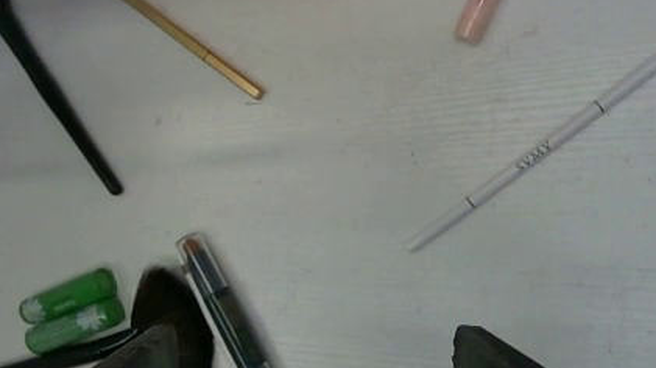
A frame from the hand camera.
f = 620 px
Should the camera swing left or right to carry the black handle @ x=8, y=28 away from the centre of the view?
right
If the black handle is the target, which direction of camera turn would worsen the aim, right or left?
right
